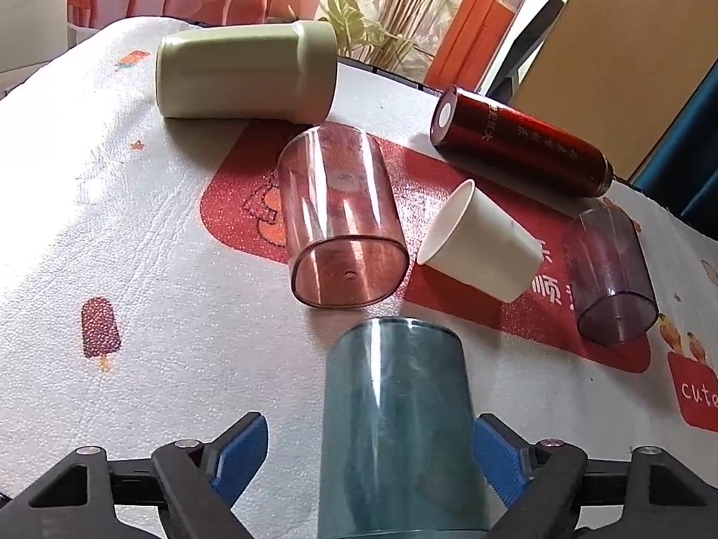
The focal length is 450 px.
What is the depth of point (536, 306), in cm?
32.1
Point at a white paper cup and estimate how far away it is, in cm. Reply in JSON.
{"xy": [473, 242], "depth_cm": 26.2}
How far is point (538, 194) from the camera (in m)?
0.419
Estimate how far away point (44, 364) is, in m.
0.183
